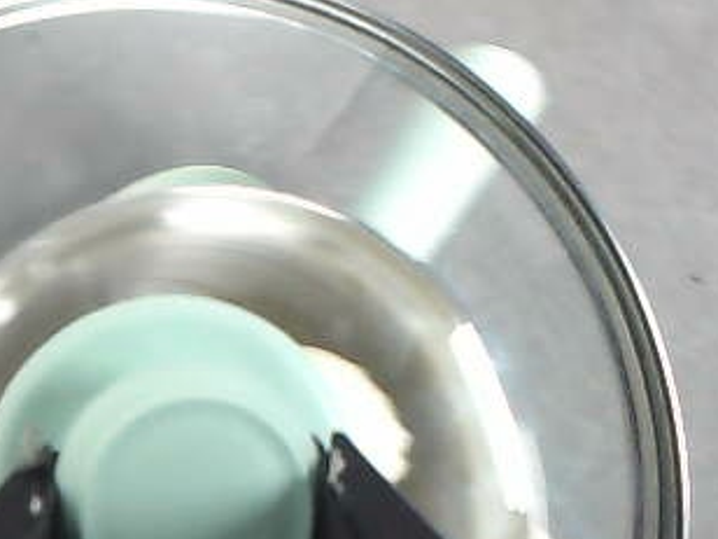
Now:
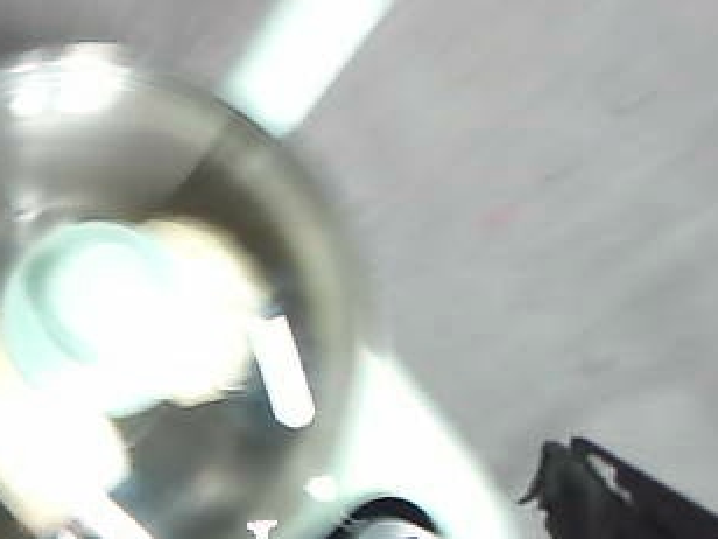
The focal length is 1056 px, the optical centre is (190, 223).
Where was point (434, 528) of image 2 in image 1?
out of view
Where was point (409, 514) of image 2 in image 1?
out of view
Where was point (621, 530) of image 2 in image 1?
on the gripper
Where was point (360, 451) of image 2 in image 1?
out of view
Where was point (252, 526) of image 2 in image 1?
out of view
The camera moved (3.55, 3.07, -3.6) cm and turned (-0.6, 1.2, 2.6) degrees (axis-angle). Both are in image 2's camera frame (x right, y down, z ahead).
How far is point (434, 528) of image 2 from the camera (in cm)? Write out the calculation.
Match in image 1: out of view, so can't triangulate
Depth: about 35.9 cm
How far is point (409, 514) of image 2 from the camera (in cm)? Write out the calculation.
Match in image 1: out of view, so can't triangulate
Depth: about 35.9 cm
